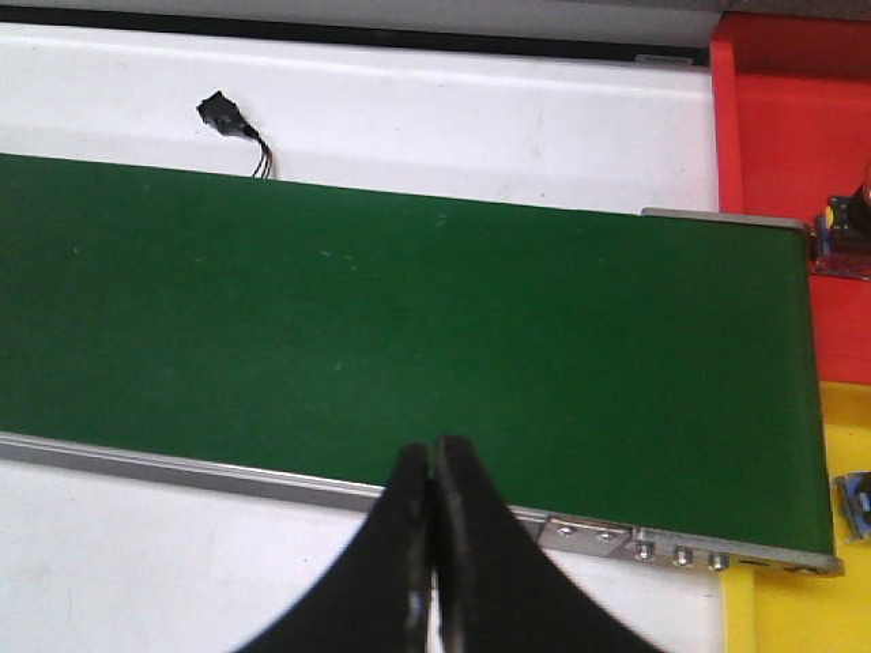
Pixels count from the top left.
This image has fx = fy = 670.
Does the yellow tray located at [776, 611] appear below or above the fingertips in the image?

Below

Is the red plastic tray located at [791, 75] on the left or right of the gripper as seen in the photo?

Right

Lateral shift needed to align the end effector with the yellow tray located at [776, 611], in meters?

Right 0.156 meters

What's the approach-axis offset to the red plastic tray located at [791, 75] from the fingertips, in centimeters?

37.9 centimeters

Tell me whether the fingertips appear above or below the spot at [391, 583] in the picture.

Above

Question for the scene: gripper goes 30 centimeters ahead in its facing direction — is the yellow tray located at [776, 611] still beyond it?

Nope

